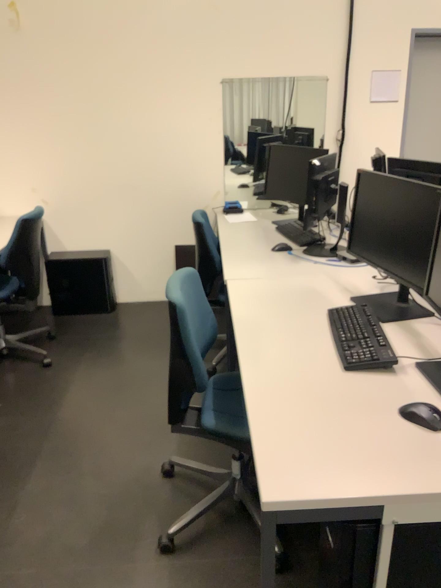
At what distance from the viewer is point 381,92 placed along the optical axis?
11.8ft

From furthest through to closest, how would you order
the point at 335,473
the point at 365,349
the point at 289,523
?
1. the point at 289,523
2. the point at 365,349
3. the point at 335,473

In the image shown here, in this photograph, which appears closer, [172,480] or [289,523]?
[289,523]

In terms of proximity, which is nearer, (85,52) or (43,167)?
(85,52)

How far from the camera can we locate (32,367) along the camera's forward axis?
3061mm

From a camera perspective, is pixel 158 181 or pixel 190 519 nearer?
pixel 190 519

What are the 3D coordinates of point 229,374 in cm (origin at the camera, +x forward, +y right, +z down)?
(210, 4, 37)

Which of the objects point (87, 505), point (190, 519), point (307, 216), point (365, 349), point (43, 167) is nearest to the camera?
point (365, 349)

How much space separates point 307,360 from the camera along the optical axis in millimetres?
1576

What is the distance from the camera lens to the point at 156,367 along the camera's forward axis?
119 inches

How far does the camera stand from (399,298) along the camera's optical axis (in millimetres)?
1982

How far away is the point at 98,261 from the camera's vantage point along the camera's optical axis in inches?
146

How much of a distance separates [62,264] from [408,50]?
3044 mm

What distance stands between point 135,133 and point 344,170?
1614 millimetres

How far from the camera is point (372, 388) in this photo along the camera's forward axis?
142 cm

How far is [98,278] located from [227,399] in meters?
2.18

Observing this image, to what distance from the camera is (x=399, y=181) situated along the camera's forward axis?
69.7 inches

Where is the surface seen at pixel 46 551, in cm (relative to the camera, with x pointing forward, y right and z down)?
(179, -63, 96)

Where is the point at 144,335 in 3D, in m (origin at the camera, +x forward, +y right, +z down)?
(3.47, -0.53, 0.34)

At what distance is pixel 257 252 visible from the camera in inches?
107

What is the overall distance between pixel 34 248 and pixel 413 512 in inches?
97.3

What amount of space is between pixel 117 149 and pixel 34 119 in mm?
612

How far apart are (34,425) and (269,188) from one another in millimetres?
2132
